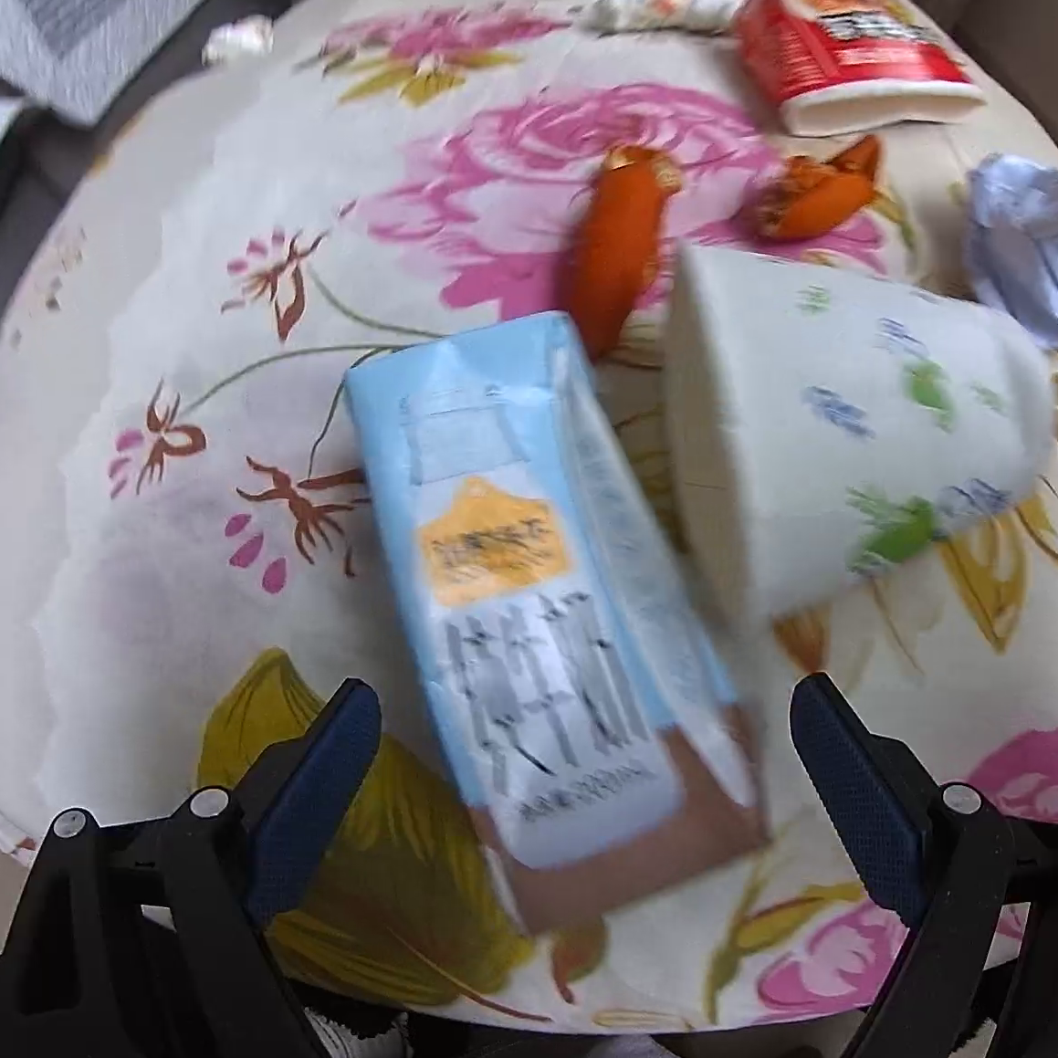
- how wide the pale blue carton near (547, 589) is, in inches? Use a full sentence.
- The physical width of the pale blue carton near (547, 589) comes out to 2.1 inches.
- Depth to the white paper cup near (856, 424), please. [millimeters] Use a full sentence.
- From the lens, the white paper cup near (856, 424) is about 88 millimeters away.
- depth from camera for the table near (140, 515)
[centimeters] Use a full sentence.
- The distance between the lens and the table near (140, 515) is 13.5 centimeters.
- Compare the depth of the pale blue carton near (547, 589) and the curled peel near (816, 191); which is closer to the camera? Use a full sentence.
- Of the two, the pale blue carton near (547, 589) and the curled peel near (816, 191), the one nearest the camera is the pale blue carton.
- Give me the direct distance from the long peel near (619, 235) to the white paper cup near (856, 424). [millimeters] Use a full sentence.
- The long peel near (619, 235) and the white paper cup near (856, 424) are 87 millimeters apart.
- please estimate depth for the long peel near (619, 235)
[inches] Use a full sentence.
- The distance between the lens and the long peel near (619, 235) is 5.4 inches.
